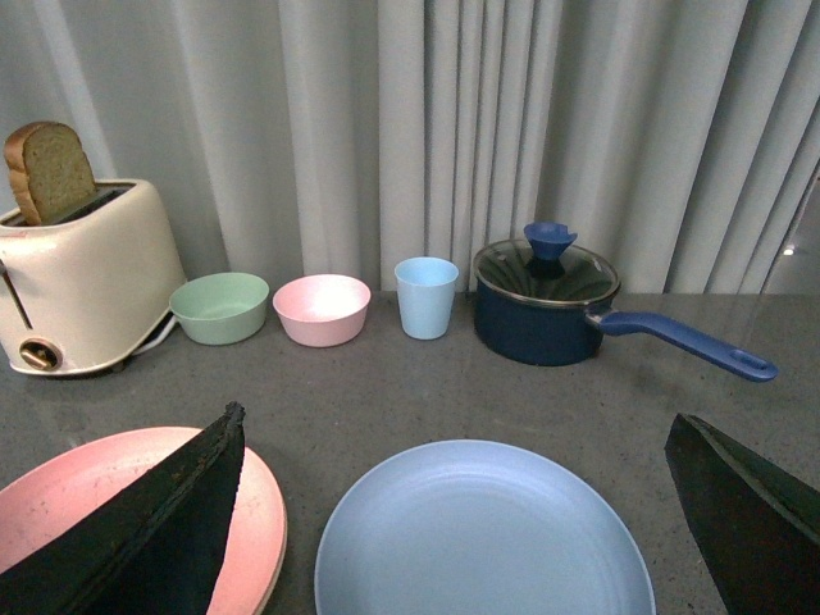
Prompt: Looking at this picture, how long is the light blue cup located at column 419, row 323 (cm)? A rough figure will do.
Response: I make the light blue cup located at column 419, row 323 about 10 cm.

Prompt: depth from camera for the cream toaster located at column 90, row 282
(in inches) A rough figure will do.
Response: 20 in from the camera.

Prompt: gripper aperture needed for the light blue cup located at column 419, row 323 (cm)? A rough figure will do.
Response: That'd be about 6 cm.

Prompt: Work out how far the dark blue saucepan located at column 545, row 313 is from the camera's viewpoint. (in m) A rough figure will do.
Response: The dark blue saucepan located at column 545, row 313 sits about 0.54 m away.

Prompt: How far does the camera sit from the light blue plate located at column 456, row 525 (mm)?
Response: Its depth is about 391 mm.

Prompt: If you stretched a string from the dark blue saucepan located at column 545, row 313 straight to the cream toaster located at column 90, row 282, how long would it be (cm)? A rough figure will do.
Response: Somewhere around 46 cm.

